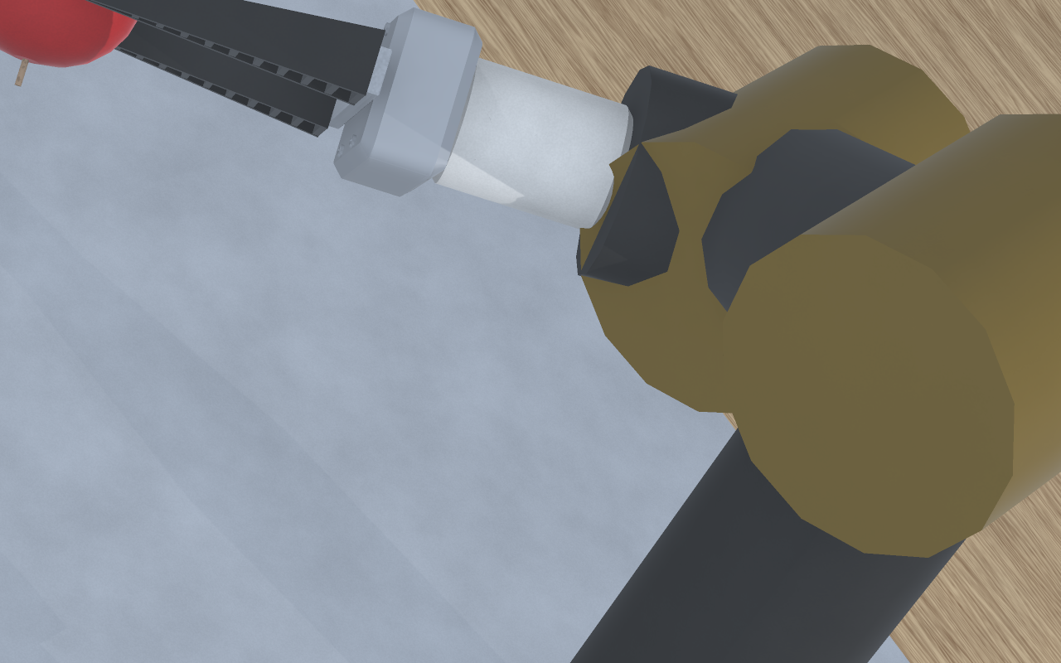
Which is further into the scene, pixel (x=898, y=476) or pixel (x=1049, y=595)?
The farther one is pixel (x=1049, y=595).
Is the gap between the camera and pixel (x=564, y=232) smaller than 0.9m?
No.
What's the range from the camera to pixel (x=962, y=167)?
Approximately 1.29m.
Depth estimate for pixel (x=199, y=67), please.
Pixel (x=199, y=67) sits about 1.56m away.
